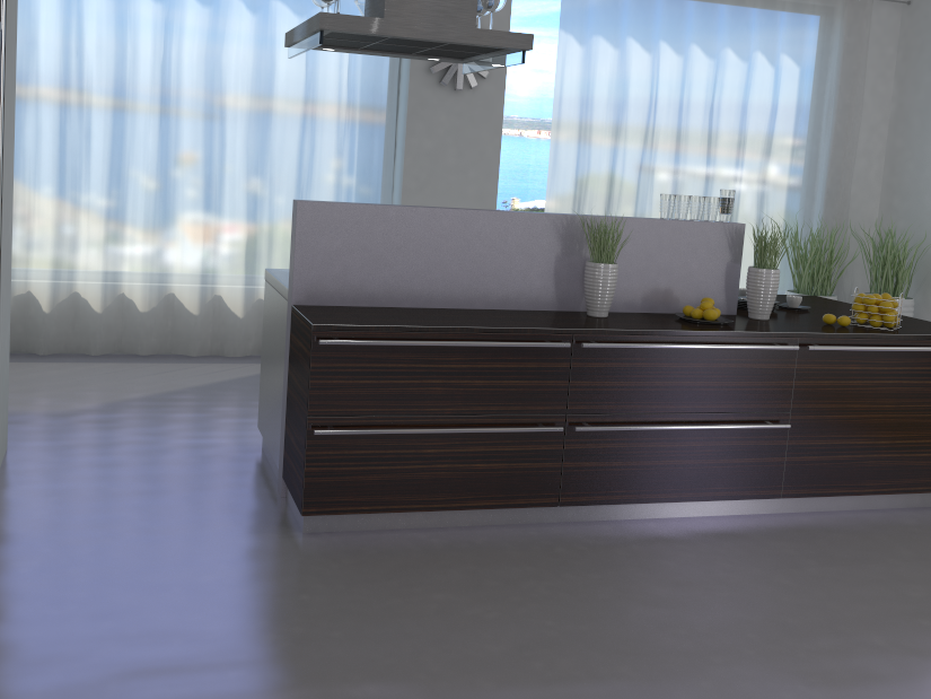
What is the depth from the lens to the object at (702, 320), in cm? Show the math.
Opposite edges: (678, 320), (734, 320)
Physical span across the line of sight ≈ 25.8 cm
Span in the image = 734 − 678 = 56 px
Focal length ≈ 1000 px
Distance from the camera = focal length × physical span / span in the image = 1000 × 25.8 / 56 = 460.7 cm
